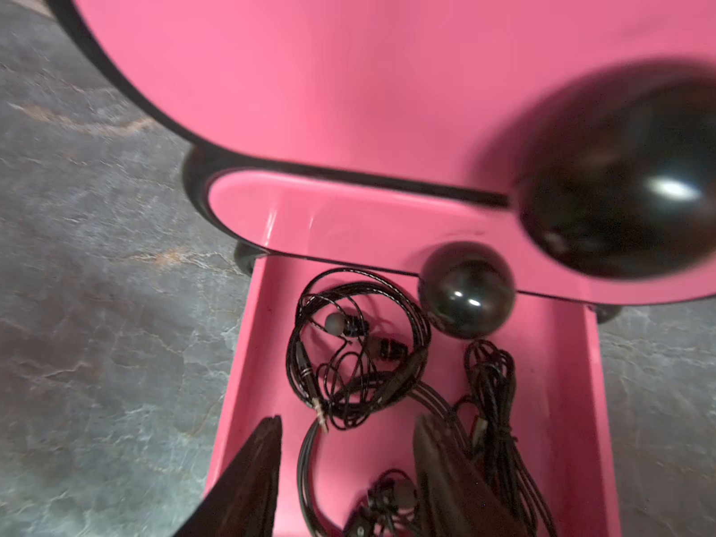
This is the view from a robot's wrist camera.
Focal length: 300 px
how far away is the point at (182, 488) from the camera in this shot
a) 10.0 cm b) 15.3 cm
b)
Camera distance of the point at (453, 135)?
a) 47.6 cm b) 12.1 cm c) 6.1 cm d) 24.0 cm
c)
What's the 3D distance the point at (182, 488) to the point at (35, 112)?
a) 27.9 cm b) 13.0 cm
a)
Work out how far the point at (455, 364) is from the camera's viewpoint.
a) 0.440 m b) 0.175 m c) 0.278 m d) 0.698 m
b)
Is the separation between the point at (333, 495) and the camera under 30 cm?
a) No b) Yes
b)
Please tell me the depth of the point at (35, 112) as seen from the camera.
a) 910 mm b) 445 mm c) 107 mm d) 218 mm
d)
